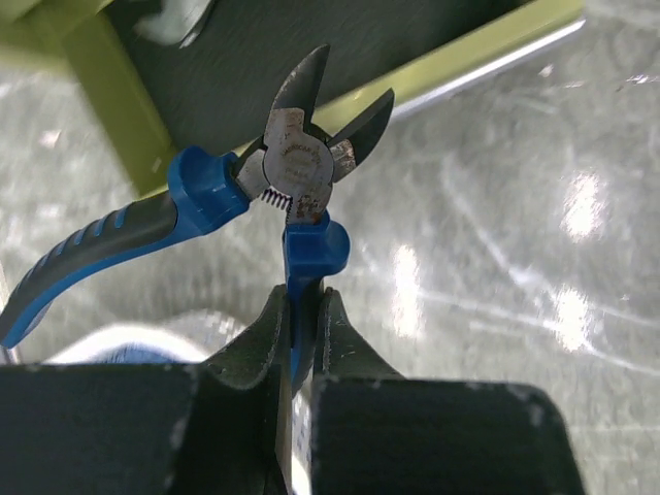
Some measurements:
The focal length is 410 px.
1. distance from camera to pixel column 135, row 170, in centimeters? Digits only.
24.1
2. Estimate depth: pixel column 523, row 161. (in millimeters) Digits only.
239
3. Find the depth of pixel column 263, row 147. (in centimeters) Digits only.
10.7
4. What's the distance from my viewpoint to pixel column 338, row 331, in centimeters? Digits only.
10.1
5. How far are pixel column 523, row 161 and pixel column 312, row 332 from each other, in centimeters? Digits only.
18.2
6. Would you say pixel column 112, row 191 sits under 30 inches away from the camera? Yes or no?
yes
